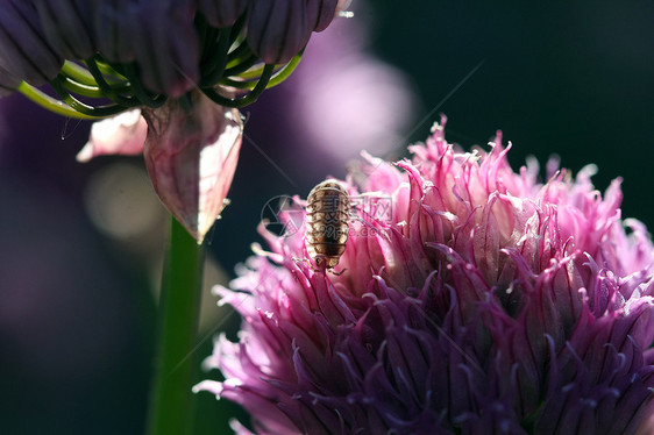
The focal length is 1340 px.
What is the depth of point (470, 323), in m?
0.112
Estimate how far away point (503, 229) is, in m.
0.119
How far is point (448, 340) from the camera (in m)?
0.112
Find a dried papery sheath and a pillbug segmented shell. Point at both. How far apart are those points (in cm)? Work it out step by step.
Dried papery sheath: pixel (193, 159), depth ~ 11.4 cm
Pillbug segmented shell: pixel (327, 222), depth ~ 11.8 cm
Gap in the image plane ~ 1.3 cm
Depth gap = 11.8 - 11.4 = 0.4 cm
Straight-line distance = sqrt(gap in the image plane**2 + depth gap**2) = sqrt(1.3**2 + 0.4**2) = 1.4 cm
